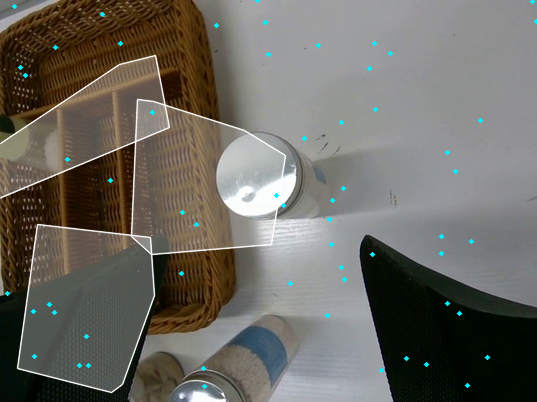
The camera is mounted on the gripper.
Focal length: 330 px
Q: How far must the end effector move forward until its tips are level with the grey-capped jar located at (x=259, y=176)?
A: About 6.7cm.
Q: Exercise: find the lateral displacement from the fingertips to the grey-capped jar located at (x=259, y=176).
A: 0.5cm left.
